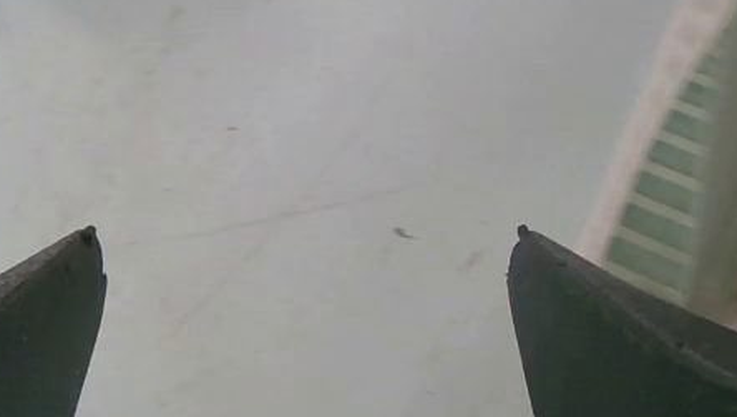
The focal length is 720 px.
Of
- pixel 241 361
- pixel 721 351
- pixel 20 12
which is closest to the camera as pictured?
pixel 721 351

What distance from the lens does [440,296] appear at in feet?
1.473

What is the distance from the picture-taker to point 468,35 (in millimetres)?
499

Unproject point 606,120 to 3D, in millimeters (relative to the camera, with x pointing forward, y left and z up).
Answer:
(474, -154, 58)

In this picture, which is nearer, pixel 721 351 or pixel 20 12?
pixel 721 351

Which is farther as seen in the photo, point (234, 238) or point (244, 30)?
point (244, 30)

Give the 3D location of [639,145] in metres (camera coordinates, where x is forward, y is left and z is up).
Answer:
(0.464, -0.170, 0.040)

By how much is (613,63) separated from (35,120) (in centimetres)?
40.7

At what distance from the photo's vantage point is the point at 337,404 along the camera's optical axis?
0.435m

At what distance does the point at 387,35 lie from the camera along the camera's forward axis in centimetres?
50.3

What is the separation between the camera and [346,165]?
1.566 ft

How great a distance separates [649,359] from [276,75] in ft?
1.427

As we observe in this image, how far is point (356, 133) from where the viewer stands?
48.4 centimetres

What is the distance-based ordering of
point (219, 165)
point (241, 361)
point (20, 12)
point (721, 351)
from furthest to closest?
point (20, 12) > point (219, 165) > point (241, 361) > point (721, 351)

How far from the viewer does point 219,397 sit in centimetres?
43.9

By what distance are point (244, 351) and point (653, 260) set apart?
253mm

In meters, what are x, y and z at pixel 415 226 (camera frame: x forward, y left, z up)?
(0.462, -0.029, -0.011)

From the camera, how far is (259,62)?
50.3 cm

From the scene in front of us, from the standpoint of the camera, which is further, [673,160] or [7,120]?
[7,120]

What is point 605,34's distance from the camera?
19.41 inches

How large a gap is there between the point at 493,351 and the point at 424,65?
0.195m

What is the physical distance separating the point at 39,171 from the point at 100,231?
0.225ft

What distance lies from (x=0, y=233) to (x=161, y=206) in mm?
116
